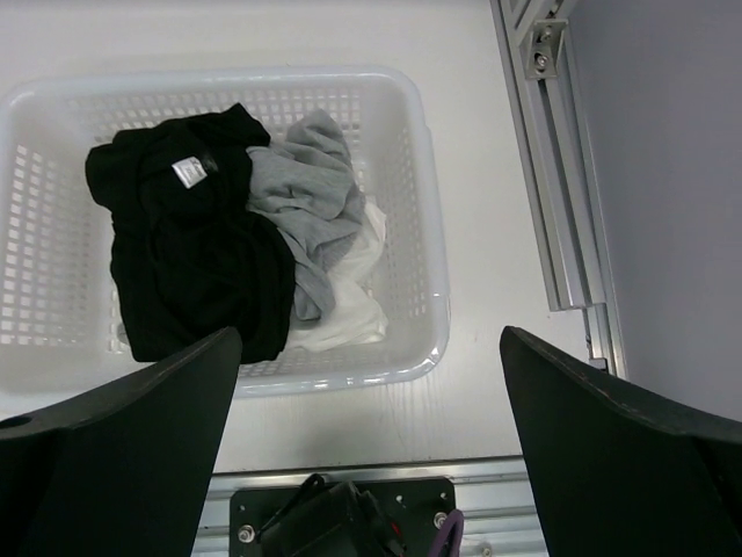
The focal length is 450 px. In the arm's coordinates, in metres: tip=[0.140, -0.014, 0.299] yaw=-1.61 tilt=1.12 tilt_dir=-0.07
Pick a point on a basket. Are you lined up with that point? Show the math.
Basket: at (371, 342)
Going straight down, the gripper lands at: (356, 369)
Gap right in the picture ≈ 0.017 m
Gap up in the picture ≈ 0.030 m
Picture right, in the arm's axes = (cos(yaw), sin(yaw)) = (cos(-1.61), sin(-1.61)) = (-0.039, -0.999)
Picture up, in the arm's axes = (-sin(yaw), cos(yaw)) = (0.999, -0.039)
Move = gap right × picture right + gap up × picture up = 0.017 × (-0.039, -0.999) + 0.030 × (0.999, -0.039) = (0.029, -0.018) m
New position = tip + move = (0.140, -0.014) + (0.029, -0.018) = (0.169, -0.032) m
Length of the move = √(0.029² + (-0.018)²) = 0.034 m
Lined up (within 0.02 m)? 0.034 ≥ 0.02, so no
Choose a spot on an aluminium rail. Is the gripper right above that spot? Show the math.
Aluminium rail: at (557, 174)
Going straight down, the gripper lands at: (356, 369)
Gap right in the picture ≈ 0.208 m
Gap up in the picture ≈ 0.201 m
Picture right, in the arm's axes = (cos(yaw), sin(yaw)) = (cos(-1.61), sin(-1.61)) = (-0.039, -0.999)
Picture up, in the arm's axes = (-sin(yaw), cos(yaw)) = (0.999, -0.039)
Move = gap right × picture right + gap up × picture up = 0.208 × (-0.039, -0.999) + 0.201 × (0.999, -0.039) = (0.193, -0.216) m
New position = tip + move = (0.140, -0.014) + (0.193, -0.216) = (0.333, -0.230) m
Length of the move = √(0.193² + (-0.216)²) = 0.290 m
Lined up (within 0.02 m)? 0.290 ≥ 0.02, so no
